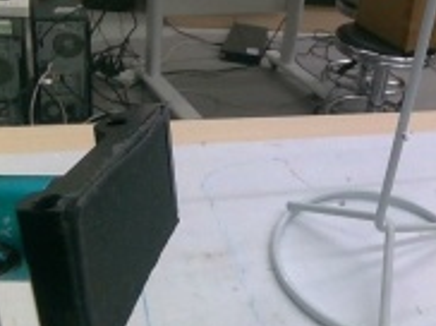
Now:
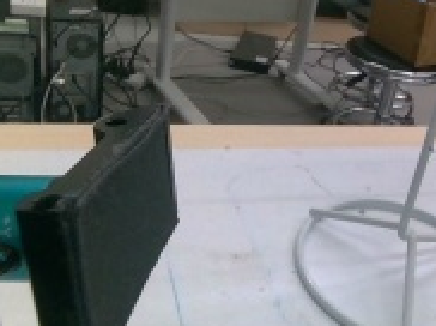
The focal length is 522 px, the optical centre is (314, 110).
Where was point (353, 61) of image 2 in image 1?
[343, 49]
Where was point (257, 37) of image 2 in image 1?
[247, 28]
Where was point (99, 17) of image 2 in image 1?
[84, 15]
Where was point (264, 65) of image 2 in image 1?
[256, 57]
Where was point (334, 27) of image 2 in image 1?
[324, 15]
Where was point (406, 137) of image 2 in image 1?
[388, 125]
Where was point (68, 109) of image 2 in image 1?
[57, 109]
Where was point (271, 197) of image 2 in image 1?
[248, 192]
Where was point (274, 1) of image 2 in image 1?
out of view
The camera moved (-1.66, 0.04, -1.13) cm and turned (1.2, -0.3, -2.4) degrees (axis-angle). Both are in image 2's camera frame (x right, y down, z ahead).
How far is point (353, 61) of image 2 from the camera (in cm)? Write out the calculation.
Same point in image 1: (343, 49)
Lens distortion: small
Without the rotation = (343, 49) rotated by (-1.2, 0.3, 2.4) degrees = (348, 61)
Disparity in x = 348 − 353 = -5 px, too small to triangulate
Depth by eye ≈ 152.0 cm
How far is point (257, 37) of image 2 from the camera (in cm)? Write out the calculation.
Same point in image 1: (247, 28)
Lens distortion: small
Without the rotation = (247, 28) rotated by (-1.2, 0.3, 2.4) degrees = (253, 37)
Disparity in x = 253 − 257 = -4 px, too small to triangulate
Depth by eye ≈ 268.8 cm
